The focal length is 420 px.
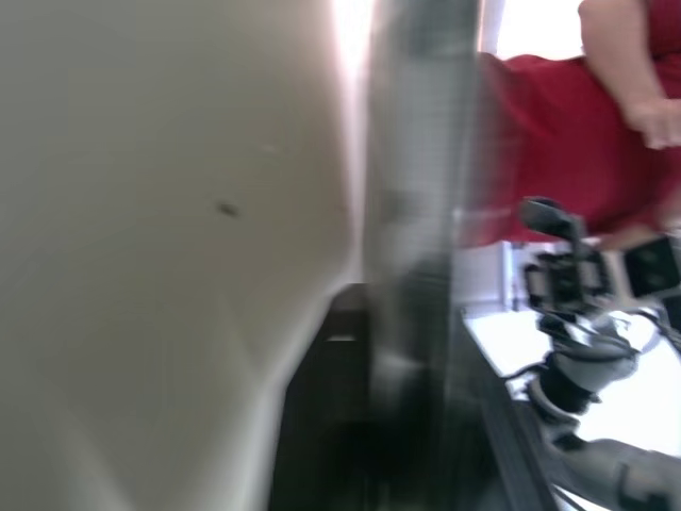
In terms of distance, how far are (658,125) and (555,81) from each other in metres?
0.20

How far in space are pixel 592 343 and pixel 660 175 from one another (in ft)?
2.13

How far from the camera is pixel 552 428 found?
15.97 inches

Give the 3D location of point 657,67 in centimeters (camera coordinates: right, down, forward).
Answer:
(60.8, -36.5, 79.4)

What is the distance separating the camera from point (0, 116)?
0.10 metres

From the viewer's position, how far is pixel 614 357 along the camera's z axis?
37.2cm

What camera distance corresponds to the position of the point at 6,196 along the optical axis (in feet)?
0.32

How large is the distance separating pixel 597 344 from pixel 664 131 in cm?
59.9

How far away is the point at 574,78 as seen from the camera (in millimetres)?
802

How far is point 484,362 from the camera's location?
2.77 inches

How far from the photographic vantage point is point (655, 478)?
348mm

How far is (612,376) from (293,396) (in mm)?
413

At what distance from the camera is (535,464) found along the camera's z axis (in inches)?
2.40

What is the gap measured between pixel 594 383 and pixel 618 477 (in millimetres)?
79

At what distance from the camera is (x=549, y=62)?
82.2 cm

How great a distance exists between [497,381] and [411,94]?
0.05 m

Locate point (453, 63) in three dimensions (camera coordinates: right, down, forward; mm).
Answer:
(15, -25, 54)

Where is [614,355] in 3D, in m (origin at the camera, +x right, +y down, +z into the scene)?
(0.246, 0.088, 0.372)
